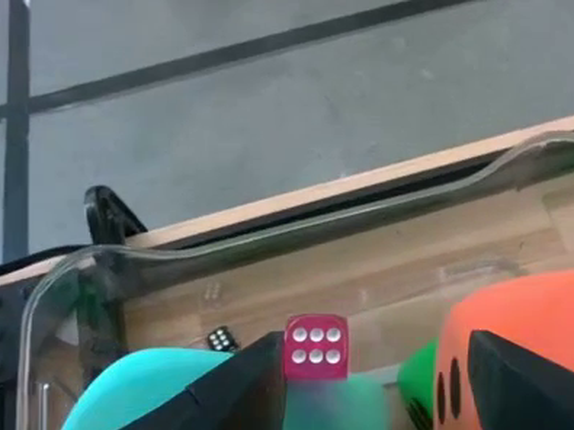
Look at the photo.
Could you tell me how far to the left or right the tiny pink die at 316,349 is from the fingers, in centimeters?
Left by 1.5 cm
